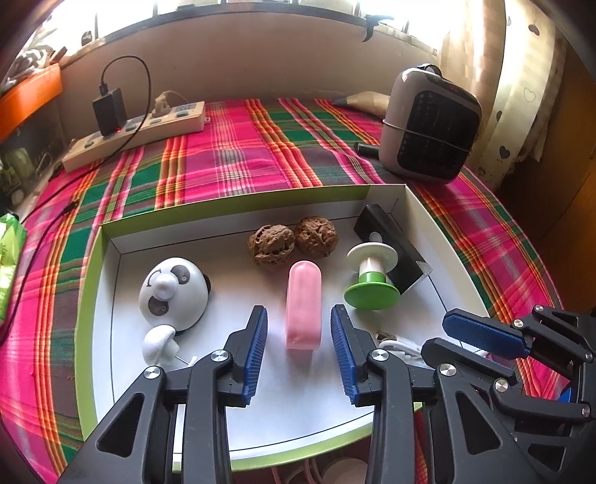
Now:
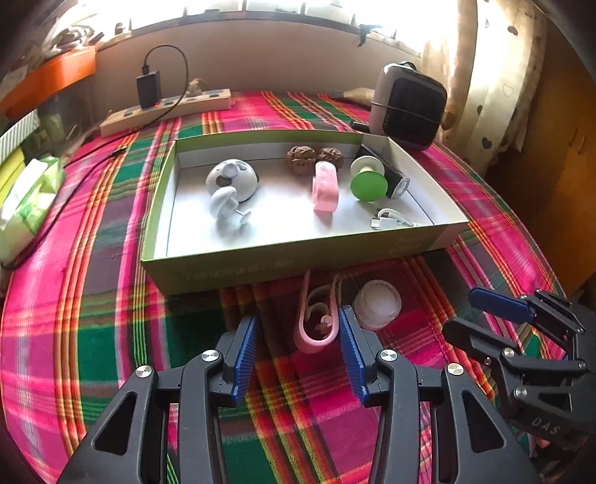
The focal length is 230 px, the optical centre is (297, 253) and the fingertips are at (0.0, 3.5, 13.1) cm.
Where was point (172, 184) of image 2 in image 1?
[106, 290]
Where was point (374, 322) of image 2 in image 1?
out of view
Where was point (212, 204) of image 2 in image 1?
[145, 357]
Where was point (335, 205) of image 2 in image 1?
[317, 345]
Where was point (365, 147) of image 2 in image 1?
[371, 210]
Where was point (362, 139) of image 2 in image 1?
[368, 191]
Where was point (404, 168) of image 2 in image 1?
[424, 236]
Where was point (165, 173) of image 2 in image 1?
[92, 279]
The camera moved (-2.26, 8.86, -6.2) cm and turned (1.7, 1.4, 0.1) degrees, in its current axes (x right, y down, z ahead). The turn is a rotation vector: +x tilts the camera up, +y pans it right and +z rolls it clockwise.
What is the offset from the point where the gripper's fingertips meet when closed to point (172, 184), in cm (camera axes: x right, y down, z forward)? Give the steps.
Same point in image 1: (106, 290)
Lens distortion: too large to triangulate
Depth ~ 16.8 cm
Right of the camera ~ -10.6 cm
Down from the camera ~ -5.8 cm
Offset = (right, down, depth) - fingertips = (-10.6, -5.8, 16.8) - (0.0, 3.5, 13.1) = (-10.6, -9.3, 3.7) cm
Between the fingers? no
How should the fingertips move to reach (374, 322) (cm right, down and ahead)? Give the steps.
Same point in image 1: out of view, so can't triangulate
Depth ~ 12.1 cm
Right of the camera ~ 4.3 cm
Down from the camera ~ 3.9 cm
Offset = (right, down, depth) - fingertips = (4.3, 3.9, 12.1) - (0.0, 3.5, 13.1) = (4.3, 0.4, -1.0) cm
Between the fingers? maybe
